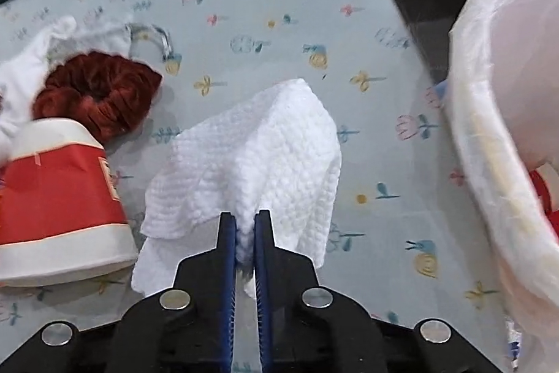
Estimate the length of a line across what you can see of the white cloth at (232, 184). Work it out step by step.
Physical size ≈ 7.9 cm
Edges: (145, 199), (340, 167)
Size in pixels = √((340 − 145)² + (199 − 167)²) = 198 px
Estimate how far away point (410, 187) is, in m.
0.180
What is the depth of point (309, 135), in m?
0.138
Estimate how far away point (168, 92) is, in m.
0.243
